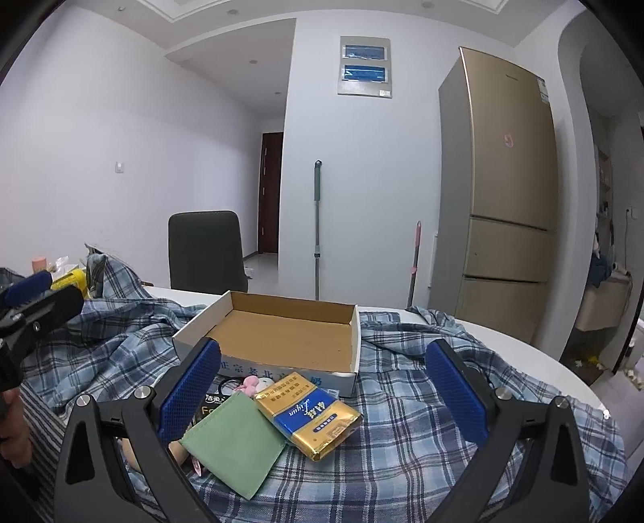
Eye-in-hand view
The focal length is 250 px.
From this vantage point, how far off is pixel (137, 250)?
167.1 centimeters
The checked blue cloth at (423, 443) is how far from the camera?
18.9 centimeters
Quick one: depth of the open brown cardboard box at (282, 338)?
38.2 centimeters
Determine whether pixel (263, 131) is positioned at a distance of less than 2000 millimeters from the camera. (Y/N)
N
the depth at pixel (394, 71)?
113.3 centimeters
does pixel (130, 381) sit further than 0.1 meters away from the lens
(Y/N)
Y
